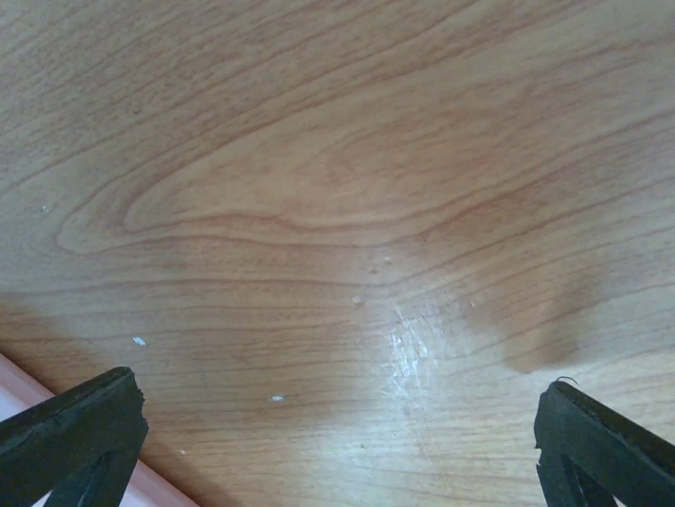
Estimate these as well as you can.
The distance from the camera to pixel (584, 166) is 0.086 metres.
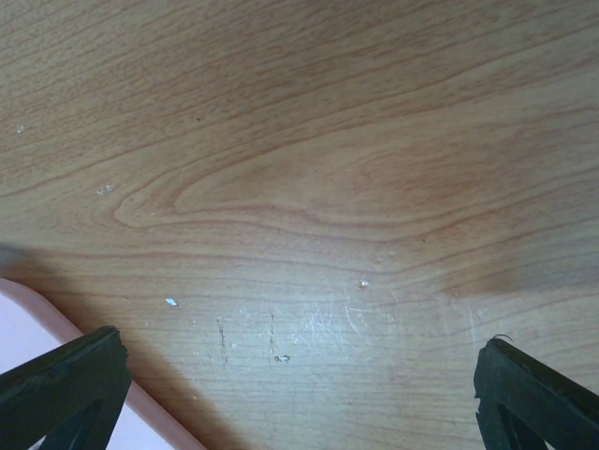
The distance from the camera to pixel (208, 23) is 0.104 metres.
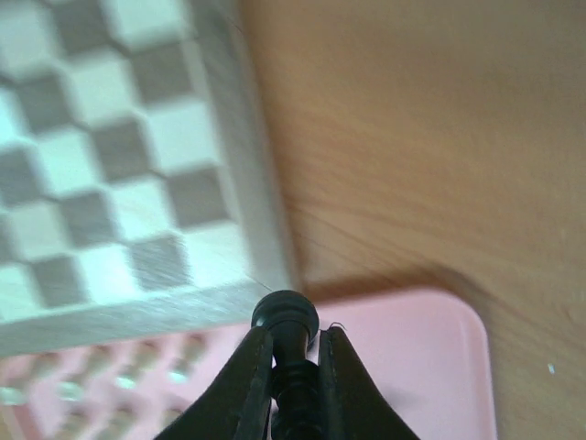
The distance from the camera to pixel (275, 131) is 0.189 metres.
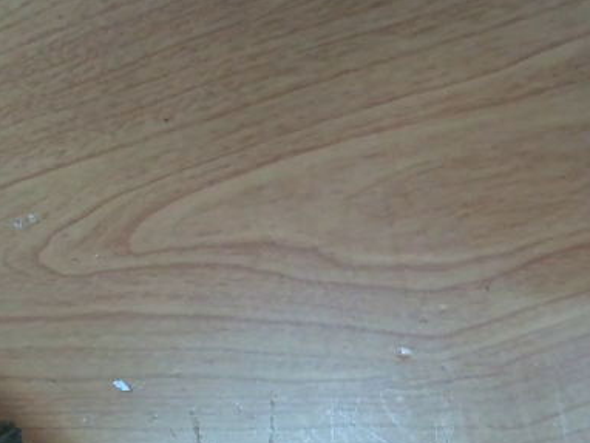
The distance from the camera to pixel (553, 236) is 0.120 metres.
